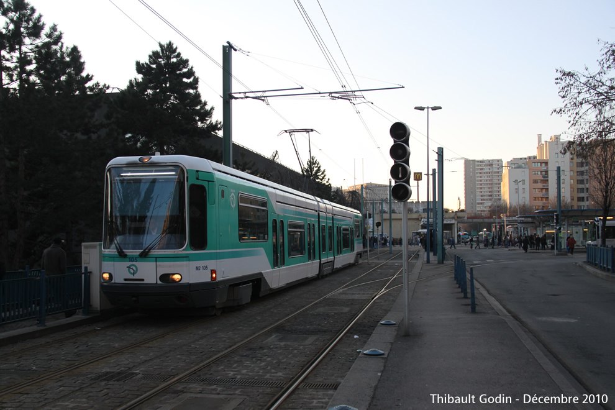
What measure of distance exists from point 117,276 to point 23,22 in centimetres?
1765

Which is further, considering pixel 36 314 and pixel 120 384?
pixel 36 314

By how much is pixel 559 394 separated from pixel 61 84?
75.1ft

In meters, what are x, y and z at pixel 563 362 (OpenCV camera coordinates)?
(3.40, 2.09, 7.06)

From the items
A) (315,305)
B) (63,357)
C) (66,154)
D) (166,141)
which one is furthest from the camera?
(166,141)

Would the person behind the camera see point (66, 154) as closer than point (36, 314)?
No

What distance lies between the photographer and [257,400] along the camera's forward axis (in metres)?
5.59

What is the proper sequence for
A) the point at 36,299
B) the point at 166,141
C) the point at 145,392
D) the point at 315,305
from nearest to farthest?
the point at 145,392, the point at 36,299, the point at 315,305, the point at 166,141

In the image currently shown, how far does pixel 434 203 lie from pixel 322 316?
85.3ft

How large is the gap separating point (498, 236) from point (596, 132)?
6049cm

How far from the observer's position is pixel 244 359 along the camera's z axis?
7406mm

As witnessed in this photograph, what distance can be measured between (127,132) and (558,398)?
2753cm

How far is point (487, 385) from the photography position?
5844mm

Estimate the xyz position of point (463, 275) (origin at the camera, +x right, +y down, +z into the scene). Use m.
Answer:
(4.49, 2.04, 15.36)

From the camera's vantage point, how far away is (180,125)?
29375 mm

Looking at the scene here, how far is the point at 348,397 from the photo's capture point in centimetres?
545

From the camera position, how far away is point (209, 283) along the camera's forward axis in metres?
10.3

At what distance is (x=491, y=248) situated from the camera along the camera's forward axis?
61406 millimetres

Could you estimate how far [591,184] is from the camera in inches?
1470

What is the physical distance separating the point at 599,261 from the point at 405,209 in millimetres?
17340

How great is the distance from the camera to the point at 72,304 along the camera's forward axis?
10.8 metres

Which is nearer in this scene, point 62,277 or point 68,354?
point 68,354

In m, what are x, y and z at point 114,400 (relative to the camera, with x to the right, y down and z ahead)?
(-2.02, 2.05, 5.57)
